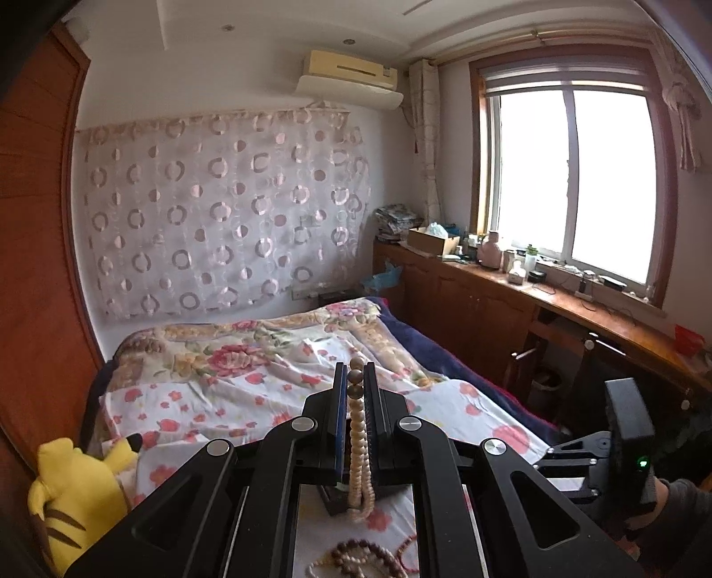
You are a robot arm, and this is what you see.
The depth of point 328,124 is 1.82 meters.
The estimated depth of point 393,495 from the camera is 0.32 meters.
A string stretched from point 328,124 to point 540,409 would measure 2.48 meters.
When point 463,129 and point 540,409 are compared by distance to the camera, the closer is point 540,409.
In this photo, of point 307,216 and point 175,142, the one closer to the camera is point 175,142.
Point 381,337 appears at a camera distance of 1.27 meters.
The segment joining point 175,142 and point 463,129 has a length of 2.15 meters.
